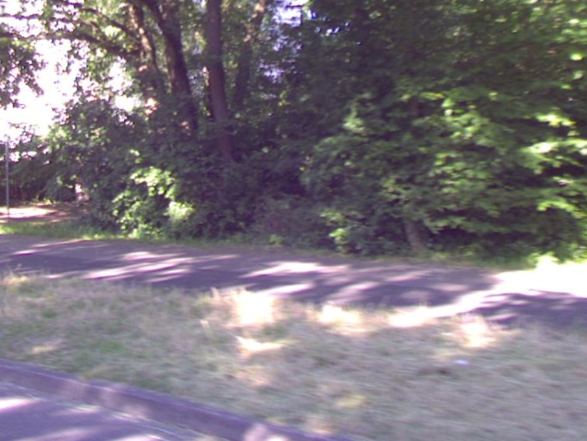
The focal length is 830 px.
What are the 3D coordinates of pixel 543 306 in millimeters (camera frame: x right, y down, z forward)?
(2247, 753, 8248)

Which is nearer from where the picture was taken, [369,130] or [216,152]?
[369,130]

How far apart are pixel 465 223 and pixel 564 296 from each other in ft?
11.7

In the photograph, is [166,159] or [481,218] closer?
[481,218]

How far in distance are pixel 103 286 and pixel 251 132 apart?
27.7 feet

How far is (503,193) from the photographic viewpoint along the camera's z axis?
11.8 metres

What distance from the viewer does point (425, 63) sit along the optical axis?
11687 mm

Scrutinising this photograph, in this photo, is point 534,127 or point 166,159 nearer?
point 534,127

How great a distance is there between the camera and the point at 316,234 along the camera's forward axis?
13.1 metres

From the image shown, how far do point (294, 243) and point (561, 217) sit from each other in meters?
4.07

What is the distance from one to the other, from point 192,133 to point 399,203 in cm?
616

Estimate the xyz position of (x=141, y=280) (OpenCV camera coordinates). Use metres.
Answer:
(-1.89, 0.73, 10.18)

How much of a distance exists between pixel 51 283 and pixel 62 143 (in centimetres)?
1071

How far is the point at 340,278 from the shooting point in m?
9.97

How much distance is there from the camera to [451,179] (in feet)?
39.0

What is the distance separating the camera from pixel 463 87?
39.3ft

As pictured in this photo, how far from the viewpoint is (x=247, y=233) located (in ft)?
52.9

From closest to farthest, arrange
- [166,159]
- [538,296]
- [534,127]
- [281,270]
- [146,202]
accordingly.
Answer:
[538,296], [281,270], [534,127], [166,159], [146,202]

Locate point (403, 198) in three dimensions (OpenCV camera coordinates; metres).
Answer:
(1.53, -0.32, 12.39)

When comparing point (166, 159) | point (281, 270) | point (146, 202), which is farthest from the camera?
point (146, 202)

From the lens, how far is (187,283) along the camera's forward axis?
31.9 ft

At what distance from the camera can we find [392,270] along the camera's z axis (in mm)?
10575

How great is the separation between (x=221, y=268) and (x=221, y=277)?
879 millimetres
